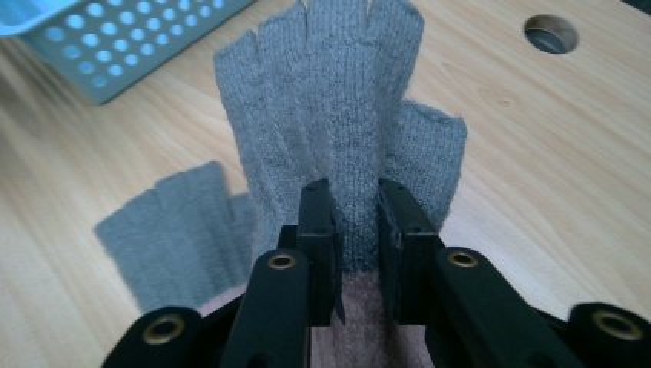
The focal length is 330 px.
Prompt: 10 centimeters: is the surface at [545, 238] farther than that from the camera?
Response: yes

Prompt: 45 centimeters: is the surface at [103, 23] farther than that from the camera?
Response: no

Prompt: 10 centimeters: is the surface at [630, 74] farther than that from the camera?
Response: yes

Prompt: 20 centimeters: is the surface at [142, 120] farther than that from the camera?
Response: yes

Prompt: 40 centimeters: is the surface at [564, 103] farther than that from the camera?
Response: no

